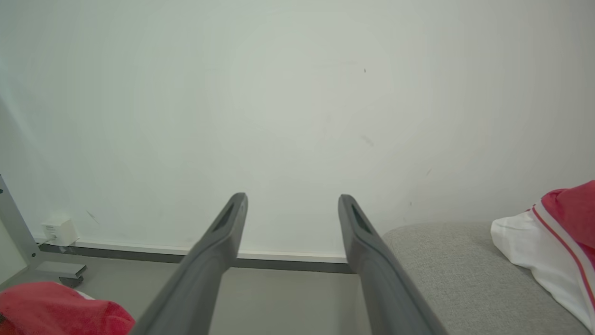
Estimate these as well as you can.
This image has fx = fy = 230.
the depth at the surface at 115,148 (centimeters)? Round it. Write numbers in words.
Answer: Sixty-six centimetres
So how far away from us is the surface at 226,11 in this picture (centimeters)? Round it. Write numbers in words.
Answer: Fifty-two centimetres
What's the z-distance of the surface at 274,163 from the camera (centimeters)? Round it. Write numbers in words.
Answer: Sixty-two centimetres
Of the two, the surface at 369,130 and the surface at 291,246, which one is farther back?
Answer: The surface at 291,246
